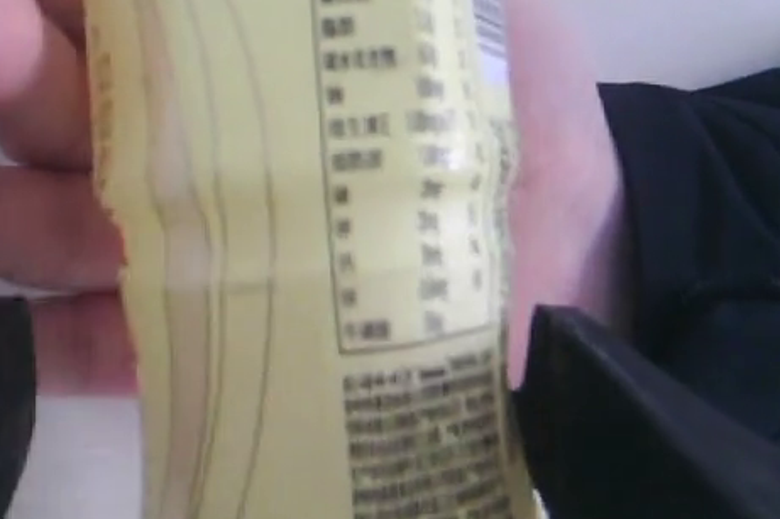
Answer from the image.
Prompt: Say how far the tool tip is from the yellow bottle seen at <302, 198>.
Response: 3.9 centimetres.

